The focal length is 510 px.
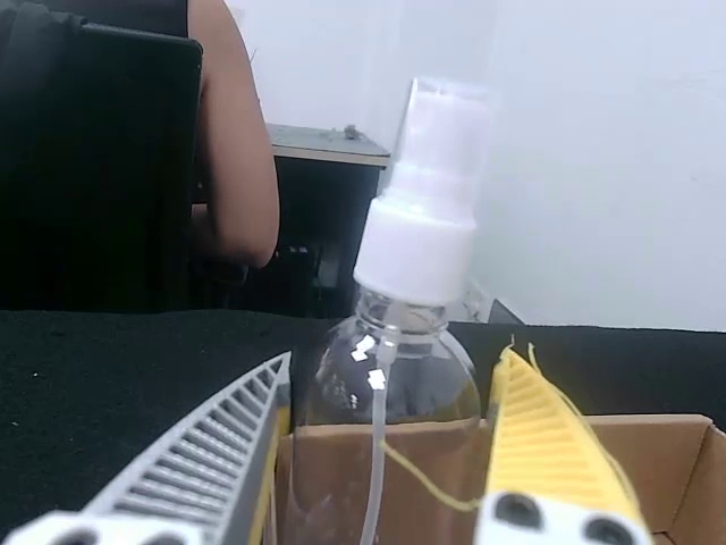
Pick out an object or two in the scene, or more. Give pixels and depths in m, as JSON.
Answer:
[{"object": "white wall", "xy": [590, 170], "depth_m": 0.962}, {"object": "dark desk", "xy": [323, 141], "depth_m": 1.437}]

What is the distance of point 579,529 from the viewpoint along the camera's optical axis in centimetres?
7.1

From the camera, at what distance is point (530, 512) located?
75mm

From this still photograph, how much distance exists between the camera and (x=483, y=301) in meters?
1.338

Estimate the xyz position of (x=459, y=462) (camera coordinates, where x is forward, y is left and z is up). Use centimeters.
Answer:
(10.8, -2.3, -4.1)

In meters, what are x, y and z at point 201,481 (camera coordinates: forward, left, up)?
(0.083, 0.024, -0.035)

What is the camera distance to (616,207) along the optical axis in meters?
0.899

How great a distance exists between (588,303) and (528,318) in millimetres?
198

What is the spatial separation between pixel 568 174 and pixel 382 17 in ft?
2.534

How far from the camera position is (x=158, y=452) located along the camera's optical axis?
8.6 cm

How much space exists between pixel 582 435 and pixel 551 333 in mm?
315

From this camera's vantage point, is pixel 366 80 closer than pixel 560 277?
No

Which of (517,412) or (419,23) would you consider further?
(419,23)

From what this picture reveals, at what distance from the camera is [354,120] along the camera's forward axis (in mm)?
1584

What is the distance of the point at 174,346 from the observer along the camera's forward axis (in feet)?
0.990

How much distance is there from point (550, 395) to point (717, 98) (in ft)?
2.676

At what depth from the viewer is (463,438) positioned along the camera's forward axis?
0.354 ft

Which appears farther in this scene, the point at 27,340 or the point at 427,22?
the point at 427,22
